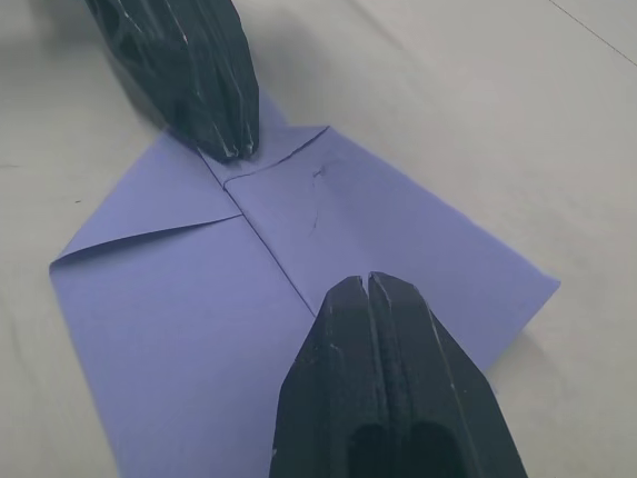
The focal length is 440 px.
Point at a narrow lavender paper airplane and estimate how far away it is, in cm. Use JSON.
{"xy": [190, 285], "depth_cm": 9.9}
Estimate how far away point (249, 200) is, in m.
0.118
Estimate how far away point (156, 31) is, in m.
0.108
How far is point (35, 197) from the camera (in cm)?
11.1
